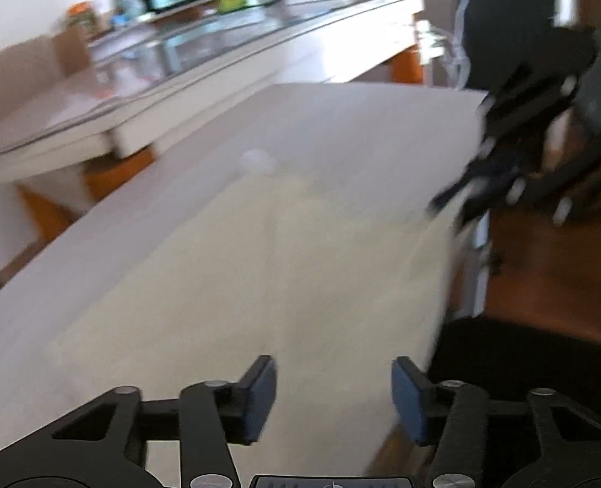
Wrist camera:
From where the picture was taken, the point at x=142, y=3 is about 1.523 metres away.
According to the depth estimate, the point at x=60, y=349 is 0.260 metres from the camera.
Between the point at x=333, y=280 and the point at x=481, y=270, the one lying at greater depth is the point at x=481, y=270.
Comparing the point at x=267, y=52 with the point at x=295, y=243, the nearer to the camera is the point at x=295, y=243.
